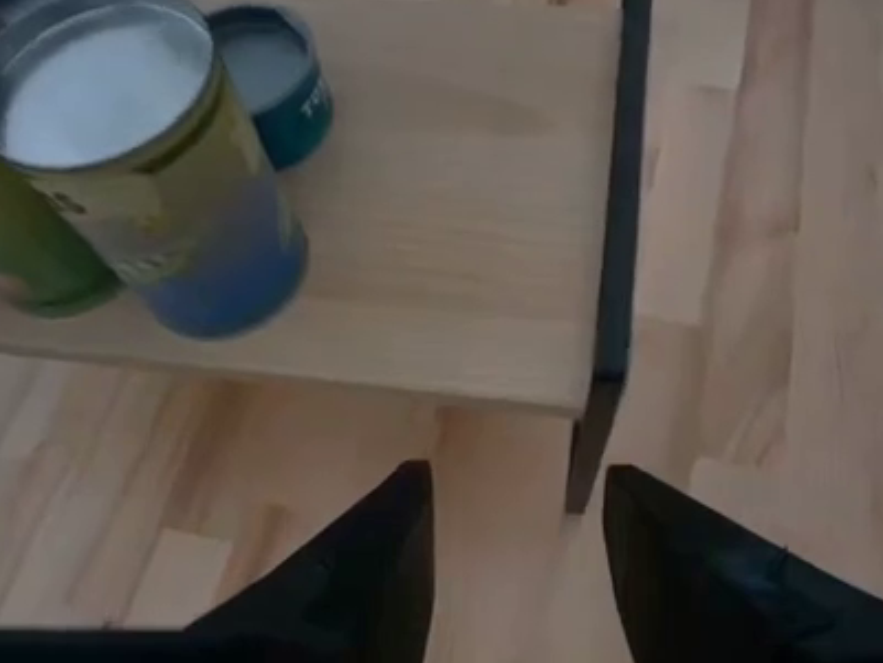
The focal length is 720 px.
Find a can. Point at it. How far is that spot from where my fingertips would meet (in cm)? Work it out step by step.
Where the fingertips would meet: pixel (533, 506), depth ≈ 11.0 cm
Can: pixel (106, 111), depth ≈ 19.2 cm
Ahead = object depth − fingertip depth = 19.2 − 11.0 = 8.2 cm
Right of the fingertips ≈ -10.8 cm
Down from the fingertips ≈ -9.2 cm
Total distance = √(ahead² + right² + down²) = √(8.2² + (-10.8)² + (-9.2)²) = 16.4 cm
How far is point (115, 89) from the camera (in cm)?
19.5
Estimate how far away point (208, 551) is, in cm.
38.5
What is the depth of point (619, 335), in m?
0.218
